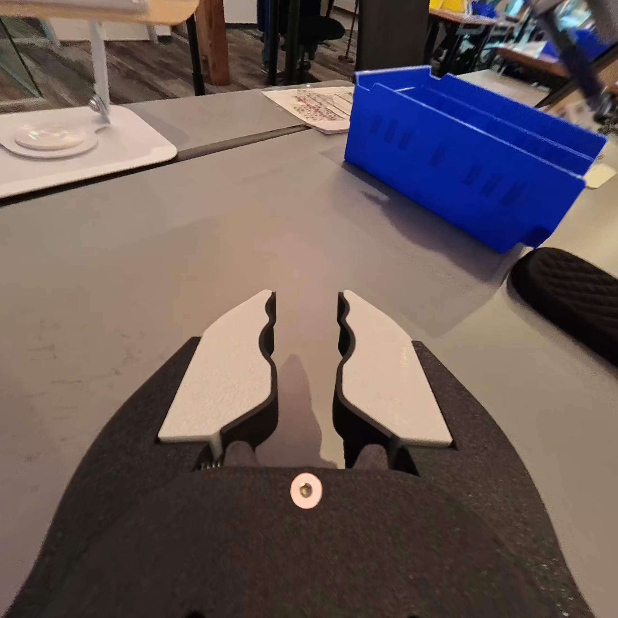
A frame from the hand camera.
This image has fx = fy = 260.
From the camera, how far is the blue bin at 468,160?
Maybe 0.289 m.

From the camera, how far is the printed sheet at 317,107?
Maybe 0.522 m.

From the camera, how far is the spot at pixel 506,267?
Maybe 0.312 m.

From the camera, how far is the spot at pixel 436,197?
Maybe 0.338 m.

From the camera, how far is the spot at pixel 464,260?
Maybe 0.306 m.

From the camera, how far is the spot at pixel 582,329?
Maybe 0.254 m.

